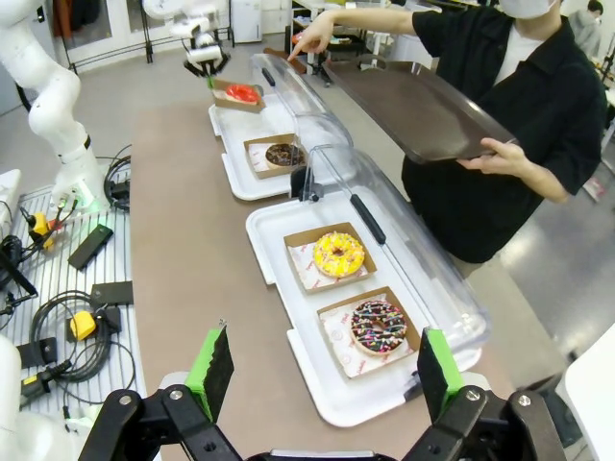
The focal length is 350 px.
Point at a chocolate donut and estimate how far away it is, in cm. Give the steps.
Position in the image: (379, 327)
Edge pixels: (358, 307), (398, 346)
Size in the image = √((398 − 358)² + (346 − 307)²) = 56 px
Real size ≈ 9.3 cm
Depth = focal length × real size / size in the image = 350 × 9.3 / 56 = 58.1 cm
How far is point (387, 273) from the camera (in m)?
0.640
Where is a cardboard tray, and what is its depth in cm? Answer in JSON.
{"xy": [293, 240], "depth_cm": 67.2}
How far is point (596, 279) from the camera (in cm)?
182.4
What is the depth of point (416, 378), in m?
0.497
